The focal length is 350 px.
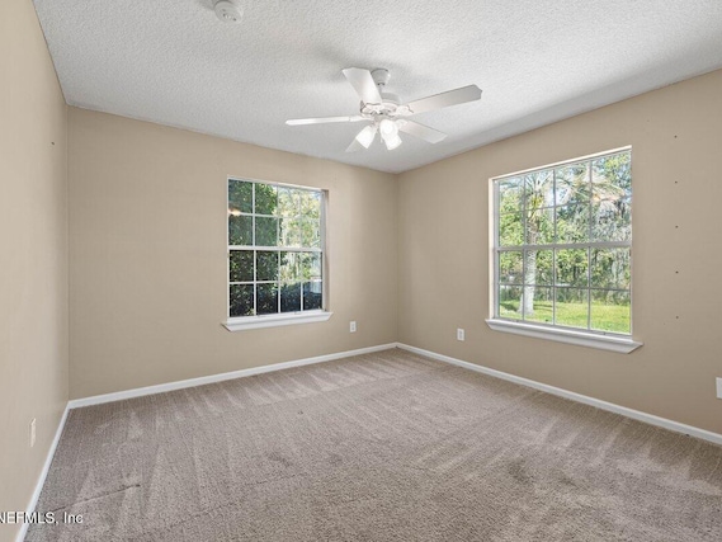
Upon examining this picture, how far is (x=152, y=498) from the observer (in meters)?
1.75

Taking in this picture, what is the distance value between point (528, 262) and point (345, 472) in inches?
103

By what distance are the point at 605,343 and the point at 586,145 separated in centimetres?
164

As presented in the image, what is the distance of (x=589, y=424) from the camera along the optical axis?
2.62 metres

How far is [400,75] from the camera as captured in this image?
240 cm

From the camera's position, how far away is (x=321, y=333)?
422 centimetres

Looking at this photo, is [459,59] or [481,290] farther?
[481,290]

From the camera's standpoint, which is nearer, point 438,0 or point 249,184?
point 438,0

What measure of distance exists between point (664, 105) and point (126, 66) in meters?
3.75

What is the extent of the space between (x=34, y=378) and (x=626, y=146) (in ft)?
13.6

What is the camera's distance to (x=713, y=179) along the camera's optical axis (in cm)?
238

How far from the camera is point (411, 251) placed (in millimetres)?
4715

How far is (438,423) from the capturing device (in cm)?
263

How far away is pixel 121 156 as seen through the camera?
296 centimetres

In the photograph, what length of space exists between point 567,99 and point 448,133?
1.03 metres

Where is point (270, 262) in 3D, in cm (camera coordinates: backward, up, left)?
(-390, 10, 102)

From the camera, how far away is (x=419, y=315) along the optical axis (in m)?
4.60

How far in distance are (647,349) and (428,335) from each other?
2.22 meters

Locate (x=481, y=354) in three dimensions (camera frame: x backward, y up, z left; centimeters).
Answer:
(-382, -91, -130)

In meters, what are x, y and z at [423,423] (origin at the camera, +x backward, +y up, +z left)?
(-2.63, -1.14, -0.46)

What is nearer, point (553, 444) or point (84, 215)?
point (553, 444)

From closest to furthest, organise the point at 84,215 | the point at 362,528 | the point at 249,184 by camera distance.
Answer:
the point at 362,528 < the point at 84,215 < the point at 249,184

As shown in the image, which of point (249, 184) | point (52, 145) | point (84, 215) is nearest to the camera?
point (52, 145)
